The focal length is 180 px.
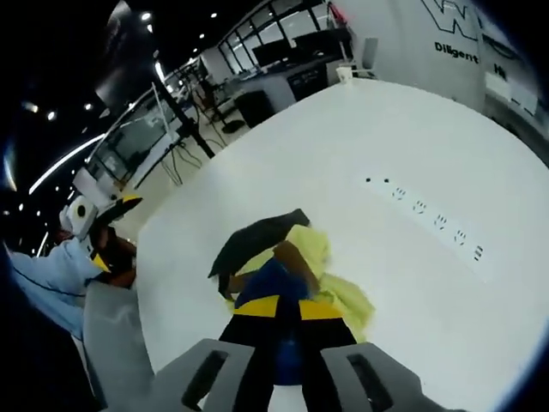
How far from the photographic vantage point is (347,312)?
18.2 cm

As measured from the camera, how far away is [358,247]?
23.0cm

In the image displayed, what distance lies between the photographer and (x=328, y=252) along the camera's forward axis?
0.241 m

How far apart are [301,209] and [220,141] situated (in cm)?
299.5

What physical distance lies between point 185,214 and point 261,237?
28.7cm

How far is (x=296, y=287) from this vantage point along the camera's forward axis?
118mm

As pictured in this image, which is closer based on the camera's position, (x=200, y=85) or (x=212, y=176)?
(x=212, y=176)

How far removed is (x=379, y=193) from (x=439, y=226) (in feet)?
0.373

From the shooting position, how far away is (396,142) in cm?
31.8

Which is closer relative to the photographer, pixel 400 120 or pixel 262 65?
pixel 400 120

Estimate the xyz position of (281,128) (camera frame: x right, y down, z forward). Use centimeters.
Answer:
(-1.2, -27.0, 52.0)

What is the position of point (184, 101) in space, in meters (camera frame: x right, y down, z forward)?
(-2.448, -2.759, 3.265)

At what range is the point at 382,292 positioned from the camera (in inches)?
7.24

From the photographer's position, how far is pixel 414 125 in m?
0.329

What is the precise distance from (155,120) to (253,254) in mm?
6371

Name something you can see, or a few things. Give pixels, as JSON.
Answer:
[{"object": "garment", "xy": [296, 250]}]

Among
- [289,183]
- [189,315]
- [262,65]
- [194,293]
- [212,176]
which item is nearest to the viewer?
[189,315]

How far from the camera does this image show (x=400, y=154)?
29.6 cm
